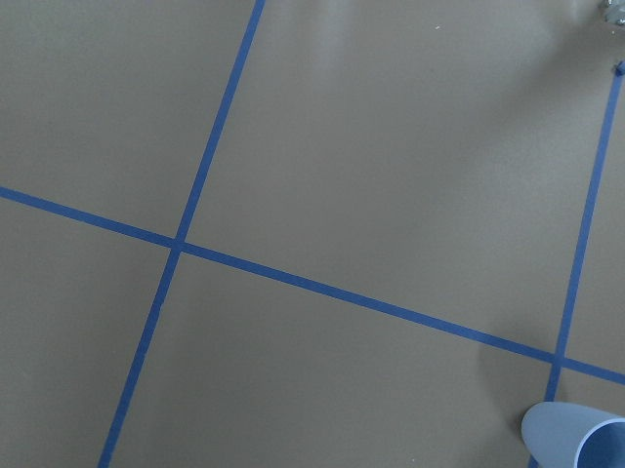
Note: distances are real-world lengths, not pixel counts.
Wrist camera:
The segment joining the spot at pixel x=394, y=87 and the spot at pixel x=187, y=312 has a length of 0.316 metres.
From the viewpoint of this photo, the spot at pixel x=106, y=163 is 0.462 metres away.
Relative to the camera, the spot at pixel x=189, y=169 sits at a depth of 0.465 metres.
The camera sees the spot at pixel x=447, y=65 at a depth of 0.488 metres.
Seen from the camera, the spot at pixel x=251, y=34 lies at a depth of 0.483 metres.
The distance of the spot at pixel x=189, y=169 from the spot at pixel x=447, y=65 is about 0.295 metres.
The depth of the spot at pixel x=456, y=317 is 0.460 metres.
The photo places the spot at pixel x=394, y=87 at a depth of 0.483 metres.
